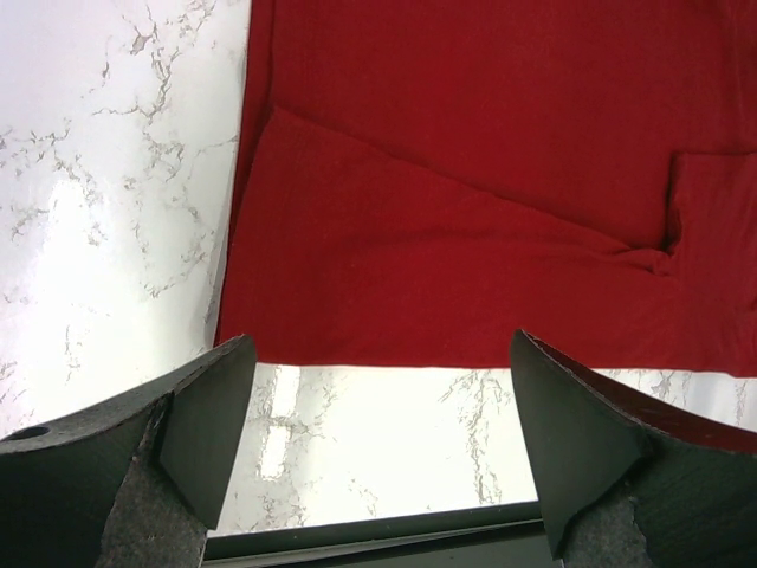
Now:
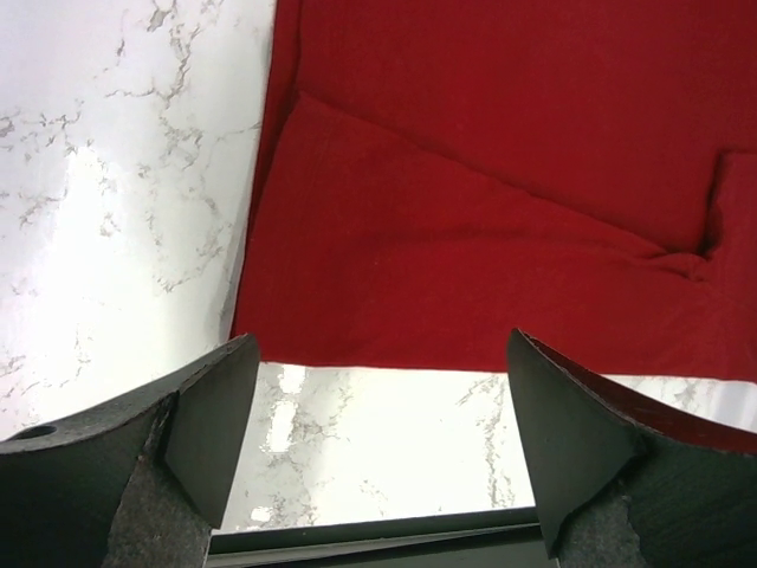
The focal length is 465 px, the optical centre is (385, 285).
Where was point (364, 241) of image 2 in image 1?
[341, 245]
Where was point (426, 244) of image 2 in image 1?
[400, 246]
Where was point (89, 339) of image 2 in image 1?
[79, 344]
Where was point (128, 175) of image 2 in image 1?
[114, 187]
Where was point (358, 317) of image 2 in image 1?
[339, 318]
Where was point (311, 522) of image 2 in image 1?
[301, 523]
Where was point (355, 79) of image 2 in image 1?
[325, 94]
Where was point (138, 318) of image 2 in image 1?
[126, 323]
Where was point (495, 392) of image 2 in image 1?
[475, 388]
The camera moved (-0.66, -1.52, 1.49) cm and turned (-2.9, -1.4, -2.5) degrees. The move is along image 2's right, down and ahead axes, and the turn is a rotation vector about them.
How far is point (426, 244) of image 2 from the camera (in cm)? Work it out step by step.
Match in image 1: (400, 246)
Lens distortion: small
With the camera's turn undone = (400, 246) rotated by (2.9, 1.4, 2.5) degrees = (414, 223)
Disparity in y = 223 - 244 = -21 px
Pixels from centre = 223 - 285 = -62 px
Depth = (focal length · move down - pixels from centre · move ahead) / disparity = (465 · (-1.52) - (-62) · 1.49) / (-21) = (-706.8 - (-92.38)) / (-21) = -614.42 / (-21) = 29.3 cm
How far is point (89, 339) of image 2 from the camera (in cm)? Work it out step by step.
Match in image 1: (79, 344)
Lens distortion: small
With the camera's turn undone = (79, 344) rotated by (2.9, 1.4, 2.5) degrees = (95, 307)
Disparity in y = 307 - 339 = -32 px
Pixels from centre = 307 - 285 = 22 px
Depth = (focal length · move down - pixels from centre · move ahead) / disparity = (465 · (-1.52) - 22 · 1.49) / (-32) = (-706.8 - 32.78) / (-32) = -739.58 / (-32) = 23.1 cm
